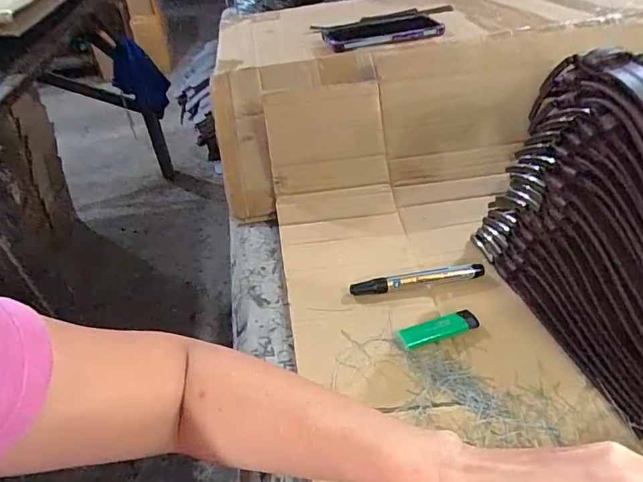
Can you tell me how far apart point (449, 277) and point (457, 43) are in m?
0.345

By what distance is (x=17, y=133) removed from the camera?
1.961 metres

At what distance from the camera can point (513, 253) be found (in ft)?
1.674

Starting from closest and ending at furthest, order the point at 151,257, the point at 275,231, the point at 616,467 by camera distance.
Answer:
the point at 616,467 < the point at 275,231 < the point at 151,257

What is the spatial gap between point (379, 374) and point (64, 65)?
8.102ft

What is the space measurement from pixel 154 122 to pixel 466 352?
235.4 centimetres

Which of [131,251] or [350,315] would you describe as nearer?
[350,315]

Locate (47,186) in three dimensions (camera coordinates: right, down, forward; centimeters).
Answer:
(-119.1, -23.8, 211.7)

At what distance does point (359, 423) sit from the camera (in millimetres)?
291

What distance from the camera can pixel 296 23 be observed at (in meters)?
0.853

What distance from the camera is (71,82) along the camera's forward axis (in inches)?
91.17

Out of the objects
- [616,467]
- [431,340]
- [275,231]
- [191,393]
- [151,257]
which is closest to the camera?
[616,467]

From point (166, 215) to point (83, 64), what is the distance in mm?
849

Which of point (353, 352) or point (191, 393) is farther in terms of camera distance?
point (353, 352)

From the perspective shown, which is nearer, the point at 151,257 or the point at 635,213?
the point at 635,213

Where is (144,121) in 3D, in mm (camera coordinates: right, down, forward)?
(-929, -627, 2561)

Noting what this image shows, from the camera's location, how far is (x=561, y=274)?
0.456 m

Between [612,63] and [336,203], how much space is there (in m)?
0.329

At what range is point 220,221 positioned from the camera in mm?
2087

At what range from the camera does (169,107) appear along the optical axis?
2297 millimetres

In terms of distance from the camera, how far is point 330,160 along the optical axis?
63.5cm

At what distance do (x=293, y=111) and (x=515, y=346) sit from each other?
39.7cm

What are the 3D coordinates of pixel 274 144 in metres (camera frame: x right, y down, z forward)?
(-0.062, -0.127, 0.641)
